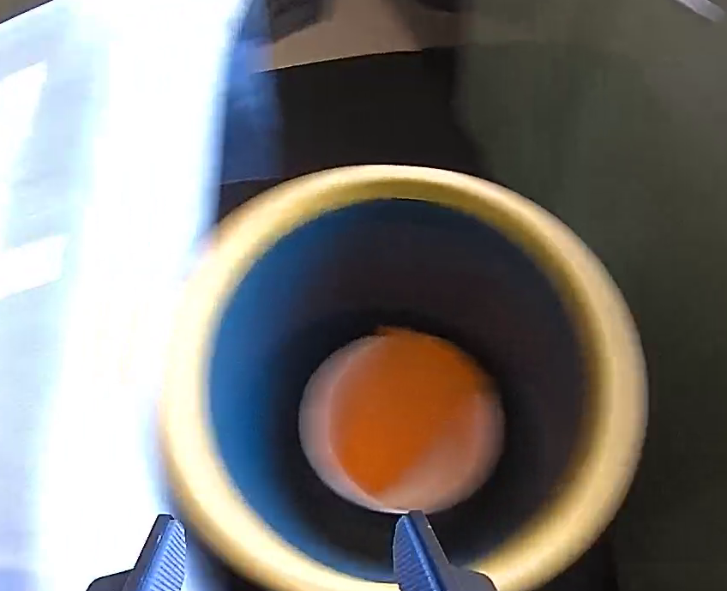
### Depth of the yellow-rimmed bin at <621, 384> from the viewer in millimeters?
228

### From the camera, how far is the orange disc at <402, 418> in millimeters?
352

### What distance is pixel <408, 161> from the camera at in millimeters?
1113

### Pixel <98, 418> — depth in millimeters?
178

